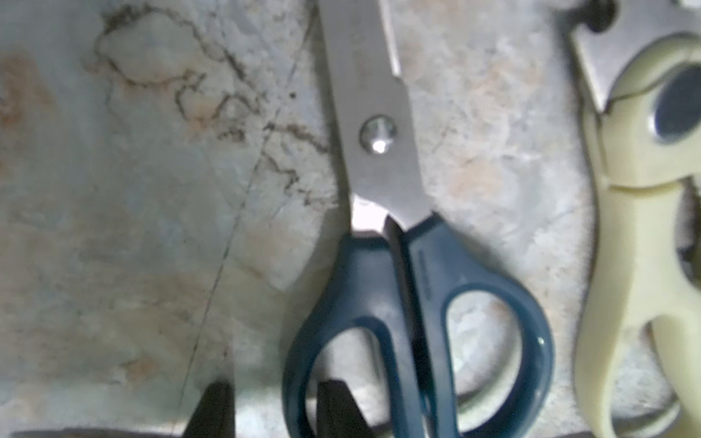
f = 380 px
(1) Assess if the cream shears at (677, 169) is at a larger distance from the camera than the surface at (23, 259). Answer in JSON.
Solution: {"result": true}
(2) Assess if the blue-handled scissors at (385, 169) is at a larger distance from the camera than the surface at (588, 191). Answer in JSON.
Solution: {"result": false}
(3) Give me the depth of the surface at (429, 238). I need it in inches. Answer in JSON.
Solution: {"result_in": 3.5}
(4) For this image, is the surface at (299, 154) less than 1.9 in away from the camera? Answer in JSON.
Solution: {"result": false}
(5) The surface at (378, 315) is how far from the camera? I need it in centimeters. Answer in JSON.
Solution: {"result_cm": 9.0}
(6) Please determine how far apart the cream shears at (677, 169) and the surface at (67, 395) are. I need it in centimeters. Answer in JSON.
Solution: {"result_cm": 14.6}
